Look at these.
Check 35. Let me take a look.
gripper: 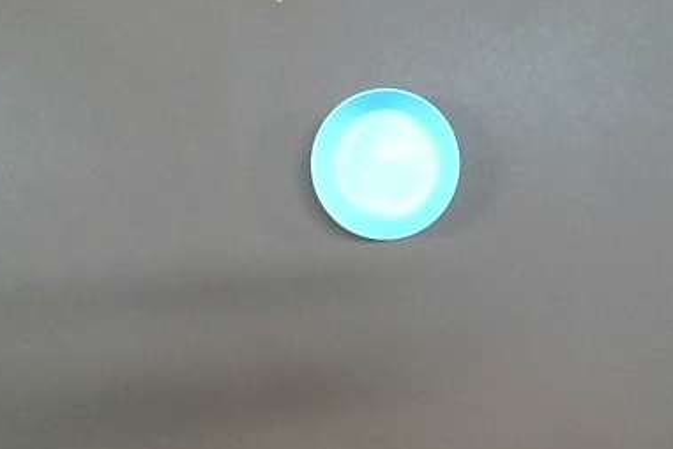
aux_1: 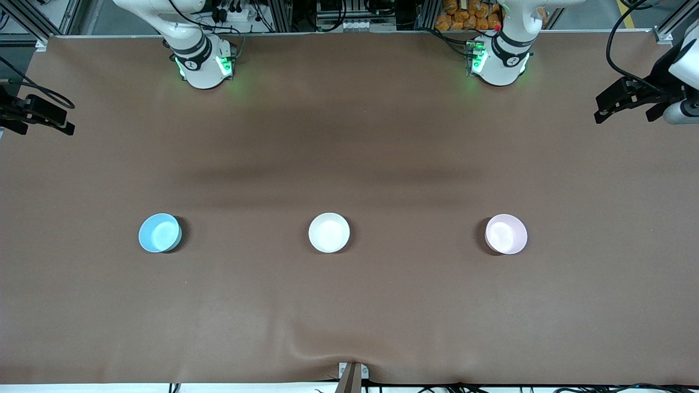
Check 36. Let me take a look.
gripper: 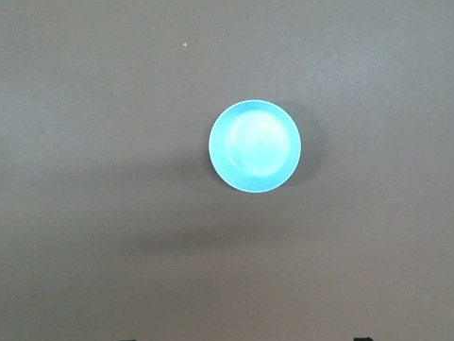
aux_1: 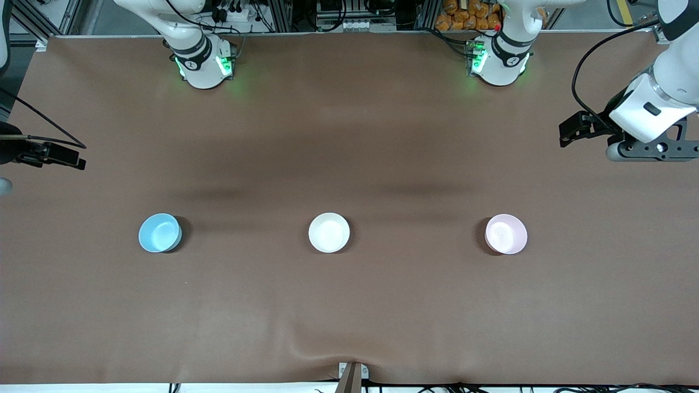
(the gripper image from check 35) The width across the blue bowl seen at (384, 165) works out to 12 centimetres.
